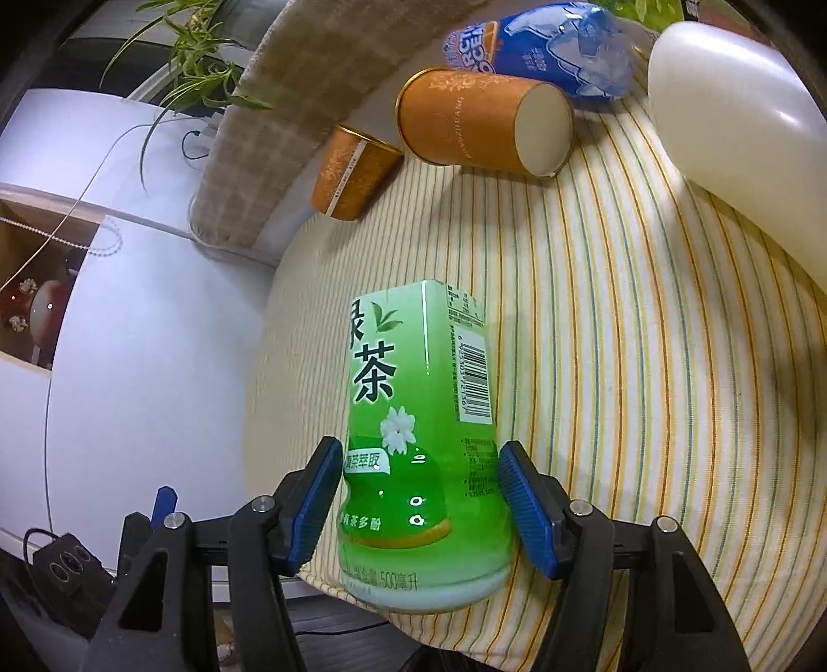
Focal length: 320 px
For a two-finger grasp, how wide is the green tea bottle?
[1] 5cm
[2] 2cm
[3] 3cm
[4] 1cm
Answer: [1]
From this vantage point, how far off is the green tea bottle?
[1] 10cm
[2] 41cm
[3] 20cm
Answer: [1]
